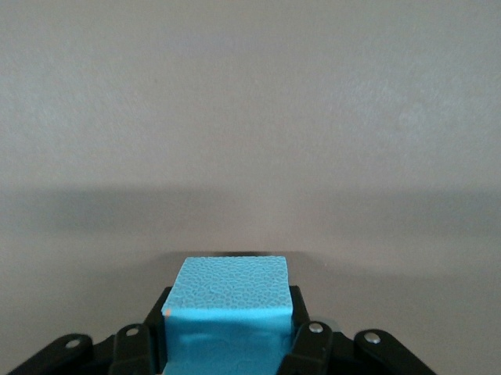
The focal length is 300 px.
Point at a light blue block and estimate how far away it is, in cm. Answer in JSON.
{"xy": [227, 310], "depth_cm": 12.1}
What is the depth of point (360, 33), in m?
0.188
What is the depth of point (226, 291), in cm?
13.4
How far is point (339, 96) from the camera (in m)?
0.192
